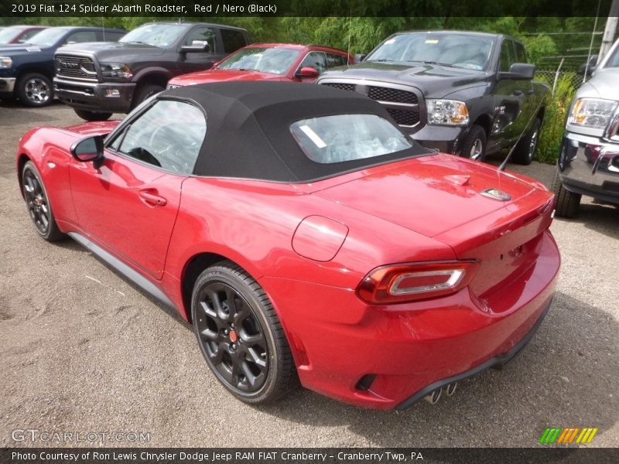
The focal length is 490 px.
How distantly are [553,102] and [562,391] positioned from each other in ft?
25.3

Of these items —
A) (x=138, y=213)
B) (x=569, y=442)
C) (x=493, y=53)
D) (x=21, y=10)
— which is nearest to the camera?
(x=569, y=442)

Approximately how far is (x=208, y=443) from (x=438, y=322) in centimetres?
119

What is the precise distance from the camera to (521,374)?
2.71 metres

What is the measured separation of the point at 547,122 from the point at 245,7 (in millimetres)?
12756

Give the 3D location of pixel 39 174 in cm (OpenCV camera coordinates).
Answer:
(-215, -46, 389)

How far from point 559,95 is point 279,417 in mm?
9085

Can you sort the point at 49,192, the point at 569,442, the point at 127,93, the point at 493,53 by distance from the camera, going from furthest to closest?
1. the point at 127,93
2. the point at 493,53
3. the point at 49,192
4. the point at 569,442

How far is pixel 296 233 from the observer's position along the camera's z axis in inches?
79.4

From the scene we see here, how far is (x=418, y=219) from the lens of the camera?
2.02 m

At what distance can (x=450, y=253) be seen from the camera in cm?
187

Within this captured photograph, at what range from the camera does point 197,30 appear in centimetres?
960

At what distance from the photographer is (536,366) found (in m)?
2.78

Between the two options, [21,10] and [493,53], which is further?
[21,10]

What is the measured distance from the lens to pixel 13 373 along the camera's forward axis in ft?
8.57

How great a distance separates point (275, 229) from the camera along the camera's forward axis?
2078 mm

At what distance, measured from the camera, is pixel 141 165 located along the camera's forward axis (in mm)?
2900

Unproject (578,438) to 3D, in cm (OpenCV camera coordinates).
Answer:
(126, 97, 228)

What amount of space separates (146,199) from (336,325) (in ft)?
4.61

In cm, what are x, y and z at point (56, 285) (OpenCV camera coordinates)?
(-182, 39, 352)

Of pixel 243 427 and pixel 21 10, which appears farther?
pixel 21 10

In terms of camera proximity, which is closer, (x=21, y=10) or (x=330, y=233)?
(x=330, y=233)

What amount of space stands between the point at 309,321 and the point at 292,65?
6.53 metres
